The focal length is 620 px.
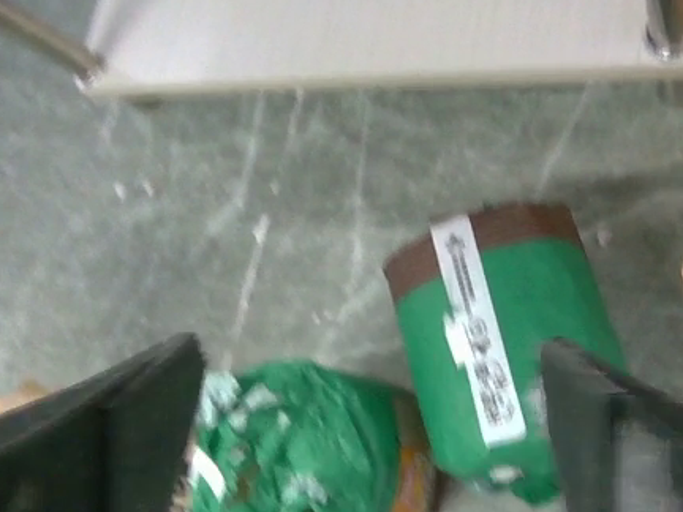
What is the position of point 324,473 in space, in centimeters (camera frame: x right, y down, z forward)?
(-0.7, 10.1, 28.8)

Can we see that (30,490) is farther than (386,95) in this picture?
No

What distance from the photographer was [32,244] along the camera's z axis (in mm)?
652

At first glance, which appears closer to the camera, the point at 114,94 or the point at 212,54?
the point at 212,54

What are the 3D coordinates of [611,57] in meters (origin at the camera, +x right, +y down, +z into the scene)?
(0.148, -0.109, 0.330)

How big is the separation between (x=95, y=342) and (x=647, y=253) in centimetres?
46.1

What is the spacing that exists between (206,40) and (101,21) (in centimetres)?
13.3

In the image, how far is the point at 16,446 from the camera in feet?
0.261

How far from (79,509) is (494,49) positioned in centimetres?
34.2

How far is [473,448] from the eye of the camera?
10.86 inches

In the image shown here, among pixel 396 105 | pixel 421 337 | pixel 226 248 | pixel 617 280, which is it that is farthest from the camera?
pixel 226 248

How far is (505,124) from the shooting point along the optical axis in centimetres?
41.9

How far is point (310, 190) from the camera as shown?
1.606ft

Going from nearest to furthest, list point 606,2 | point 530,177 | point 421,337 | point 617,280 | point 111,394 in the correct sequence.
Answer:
point 111,394 < point 421,337 < point 606,2 < point 617,280 < point 530,177

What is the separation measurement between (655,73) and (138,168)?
0.451m

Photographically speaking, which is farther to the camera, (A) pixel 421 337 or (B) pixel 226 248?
(B) pixel 226 248

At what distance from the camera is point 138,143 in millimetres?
606

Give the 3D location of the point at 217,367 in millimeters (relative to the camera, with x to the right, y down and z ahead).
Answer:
(-96, 88, 495)

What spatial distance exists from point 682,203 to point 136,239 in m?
0.445

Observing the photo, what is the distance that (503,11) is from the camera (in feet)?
1.205

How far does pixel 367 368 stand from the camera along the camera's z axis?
1.406 ft

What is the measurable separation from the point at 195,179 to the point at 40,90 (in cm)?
27.9

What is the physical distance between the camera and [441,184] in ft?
1.421
